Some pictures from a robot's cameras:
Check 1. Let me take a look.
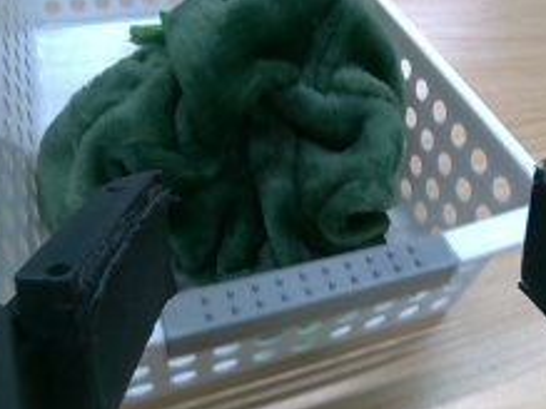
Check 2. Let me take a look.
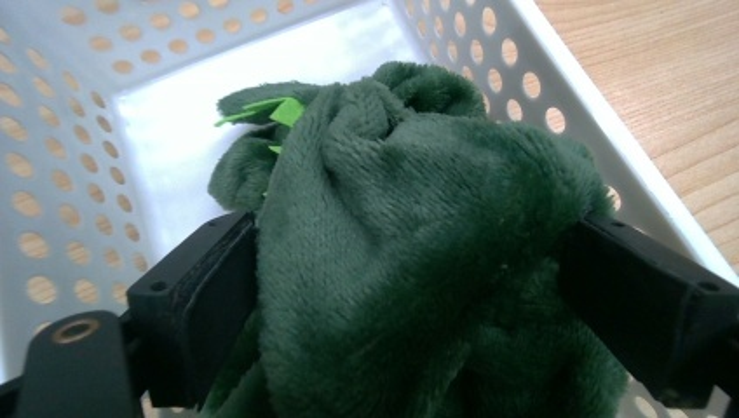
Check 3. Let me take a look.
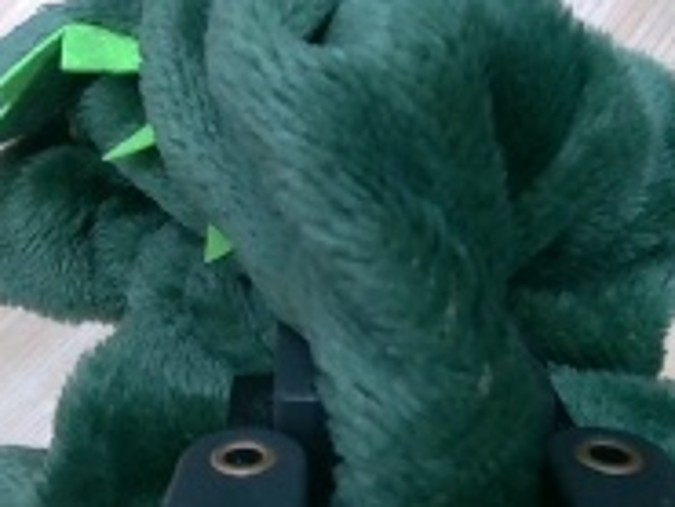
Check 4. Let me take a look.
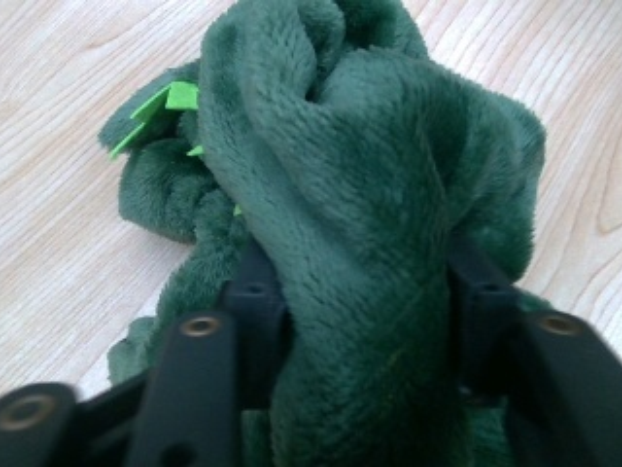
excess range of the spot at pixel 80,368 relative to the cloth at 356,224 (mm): 81
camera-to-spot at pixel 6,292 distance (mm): 162
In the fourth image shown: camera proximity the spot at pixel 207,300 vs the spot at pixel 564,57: spot at pixel 207,300
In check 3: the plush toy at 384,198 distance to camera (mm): 76
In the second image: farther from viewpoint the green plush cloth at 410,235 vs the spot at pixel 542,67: spot at pixel 542,67
